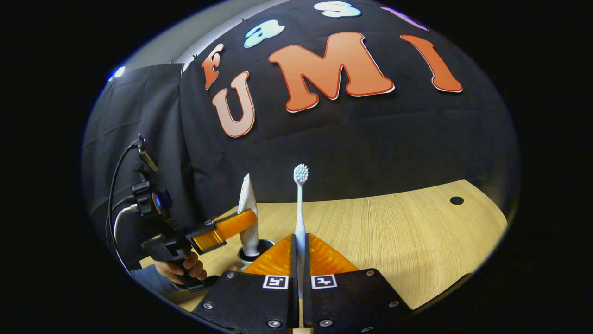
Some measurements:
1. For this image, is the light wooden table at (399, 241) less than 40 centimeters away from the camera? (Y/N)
Y
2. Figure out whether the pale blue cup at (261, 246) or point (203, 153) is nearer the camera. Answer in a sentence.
The pale blue cup at (261, 246) is closer.
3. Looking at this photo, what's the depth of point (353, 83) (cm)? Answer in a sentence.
That's 33.2 centimeters.
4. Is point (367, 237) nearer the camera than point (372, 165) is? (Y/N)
Y
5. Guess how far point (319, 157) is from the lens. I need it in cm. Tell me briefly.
48.8 centimeters.
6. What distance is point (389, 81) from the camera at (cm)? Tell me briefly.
Looks like 28.1 centimeters.
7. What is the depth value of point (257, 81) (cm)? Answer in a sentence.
That's 44.3 centimeters.
